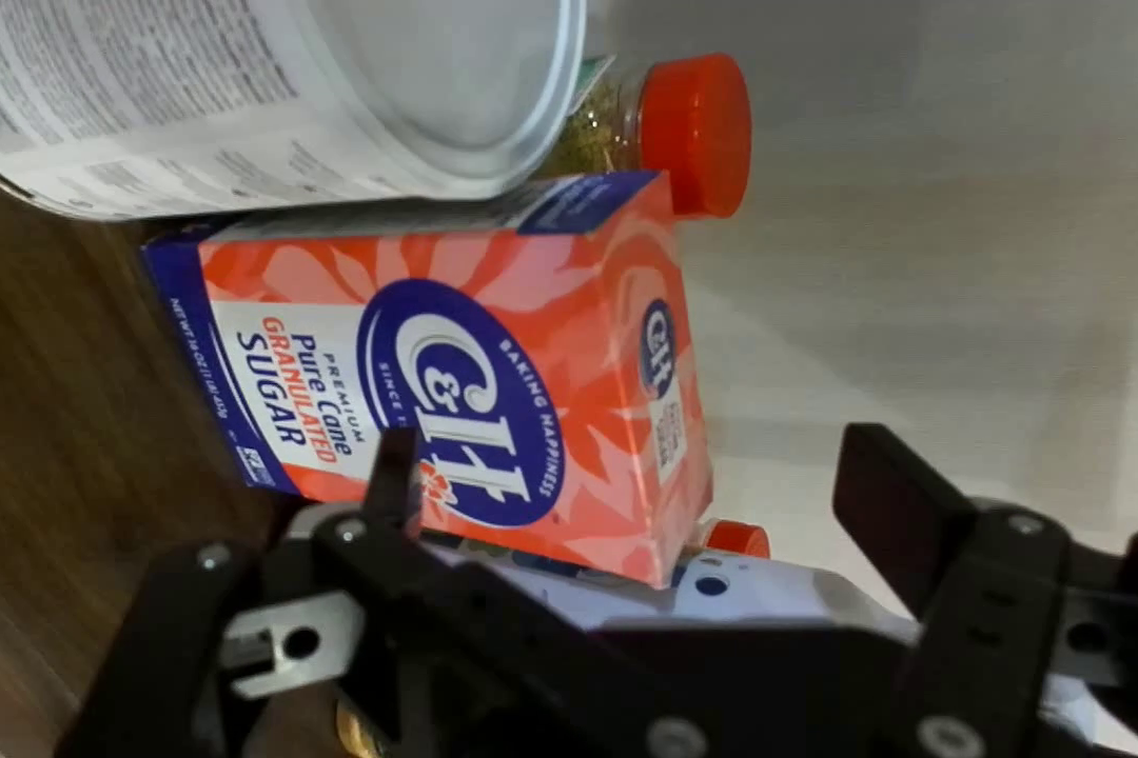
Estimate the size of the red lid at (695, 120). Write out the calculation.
True span ≈ 5.1 cm
Endpoints: (695, 58), (695, 216)
Span in the image = 216 − 58 = 158 px
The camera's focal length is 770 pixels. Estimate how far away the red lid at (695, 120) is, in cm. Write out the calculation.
Distance from the camera = focal length × true span ÷ span in the image = 770 × 5.1 ÷ 158 = 24.9 cm
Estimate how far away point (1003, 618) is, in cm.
8.9
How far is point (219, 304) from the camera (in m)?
0.240
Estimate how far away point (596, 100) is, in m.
0.269
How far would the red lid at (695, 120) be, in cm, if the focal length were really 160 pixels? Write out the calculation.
Distance from the camera = focal length × true span ÷ span in the image = 160 × 5.1 ÷ 158 = 5.2 cm
